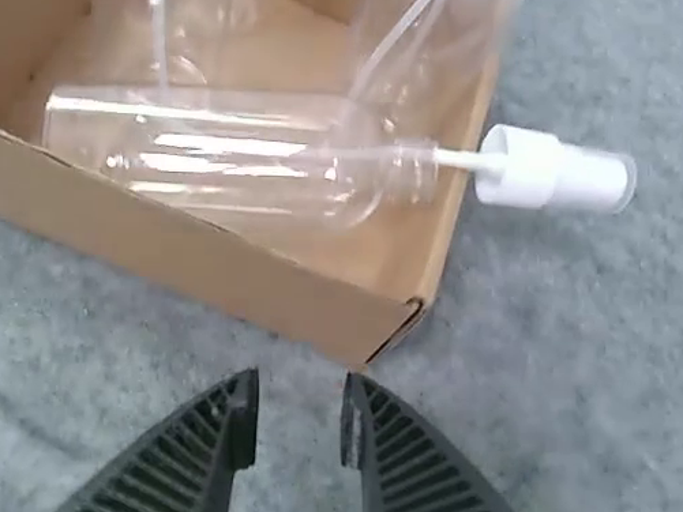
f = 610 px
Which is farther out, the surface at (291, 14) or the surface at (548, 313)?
the surface at (291, 14)
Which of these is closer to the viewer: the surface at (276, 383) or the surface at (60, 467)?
the surface at (60, 467)
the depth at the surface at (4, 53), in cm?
20.5cm
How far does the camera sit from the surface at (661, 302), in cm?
24.5cm
